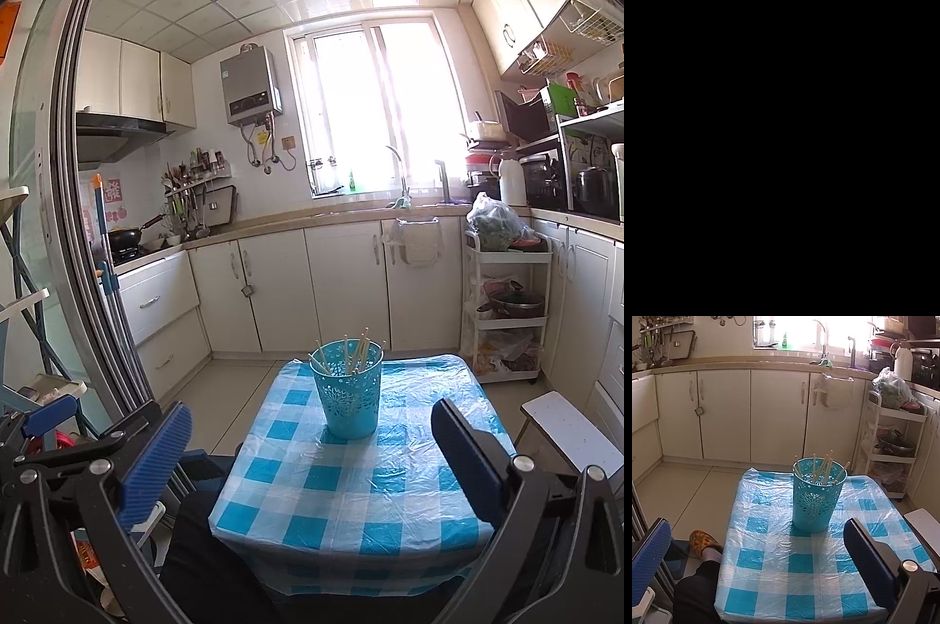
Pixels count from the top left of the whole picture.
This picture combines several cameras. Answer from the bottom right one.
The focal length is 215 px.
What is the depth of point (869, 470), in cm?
122.4
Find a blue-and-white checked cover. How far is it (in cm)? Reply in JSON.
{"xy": [792, 567], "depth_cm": 42.0}
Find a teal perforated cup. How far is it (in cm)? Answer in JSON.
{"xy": [815, 498], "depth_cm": 45.4}
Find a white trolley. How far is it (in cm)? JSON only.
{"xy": [884, 457], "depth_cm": 111.5}
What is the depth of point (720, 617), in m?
0.311
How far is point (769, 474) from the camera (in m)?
0.750
